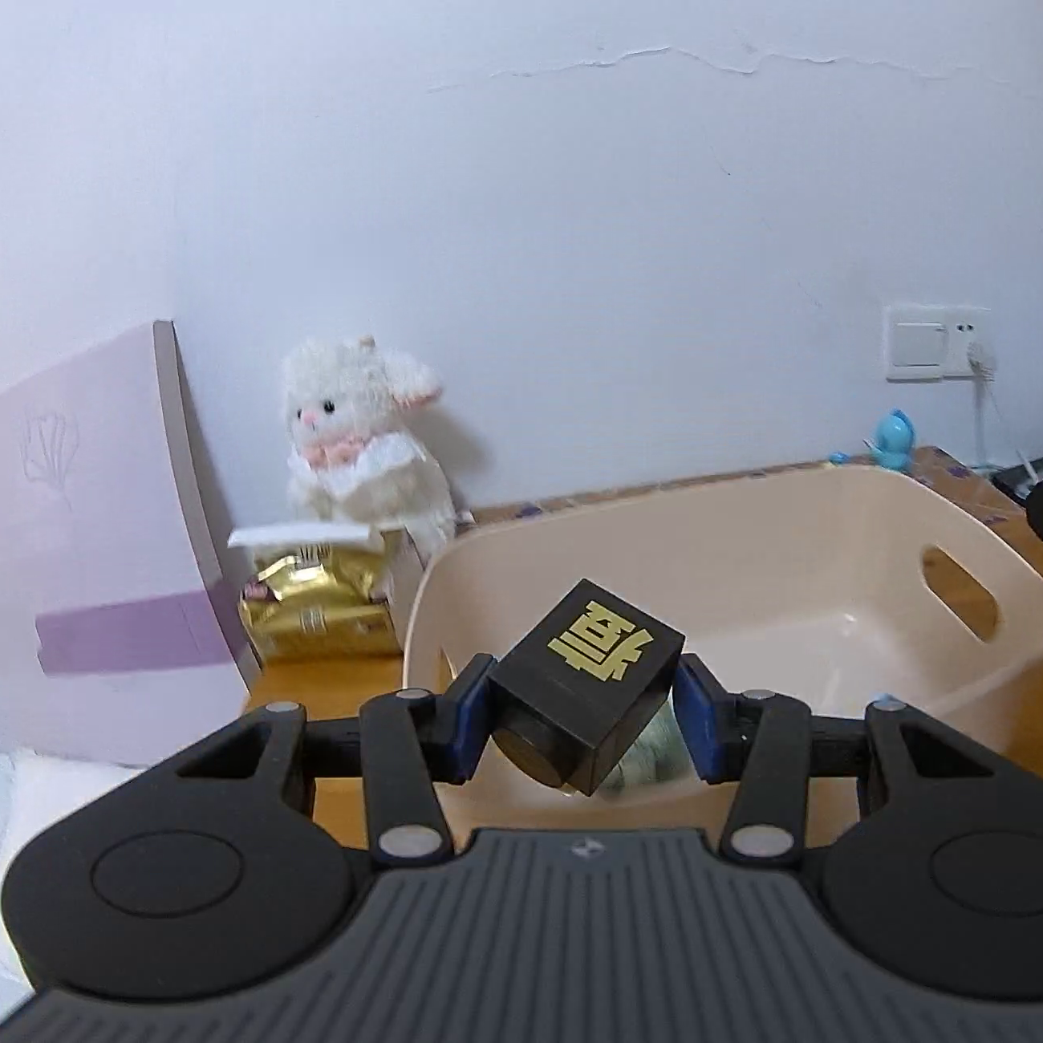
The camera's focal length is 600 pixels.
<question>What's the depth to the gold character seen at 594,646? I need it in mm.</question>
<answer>About 137 millimeters</answer>
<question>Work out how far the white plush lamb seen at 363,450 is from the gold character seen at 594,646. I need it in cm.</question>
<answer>About 41 centimeters</answer>
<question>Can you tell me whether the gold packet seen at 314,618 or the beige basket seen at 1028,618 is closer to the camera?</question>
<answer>The beige basket</answer>
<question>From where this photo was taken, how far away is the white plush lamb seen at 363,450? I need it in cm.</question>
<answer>About 49 centimeters</answer>
